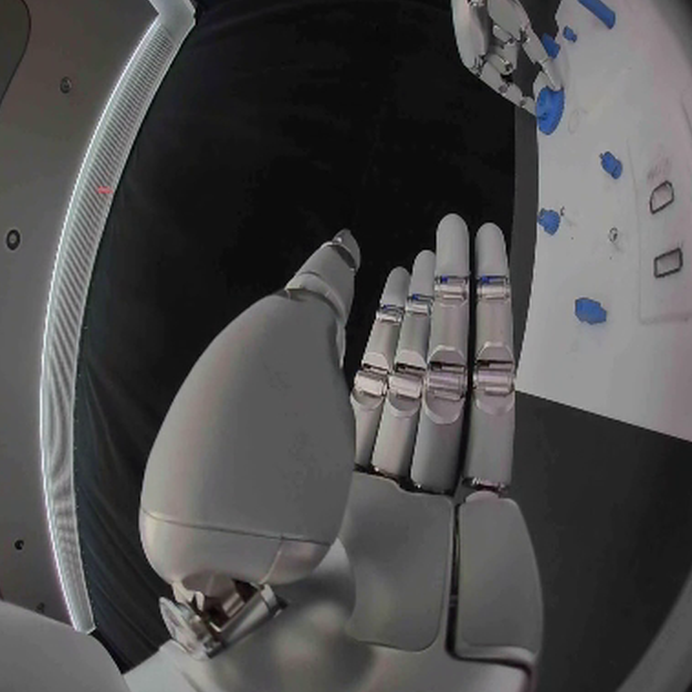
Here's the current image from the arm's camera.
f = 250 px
Depth difference? pixel column 146, row 88 vs. pixel column 336, row 146. Reply in plain English. Taking pixel column 336, row 146 as the reference, pixel column 146, row 88 is farther away by 0.220 m.
Depth estimate for pixel column 313, row 137, please. Reply in plain English. The depth of pixel column 313, row 137 is 0.642 m.
Please identify which of pixel column 134, row 406 and pixel column 503, row 132 is nearest the camera. Reply in plain English. Between pixel column 134, row 406 and pixel column 503, row 132, the one closer to the camera is pixel column 503, row 132.
I want to know how far pixel column 283, row 272 is from the camera. Reply in plain English. The camera sees pixel column 283, row 272 at a depth of 0.637 m.
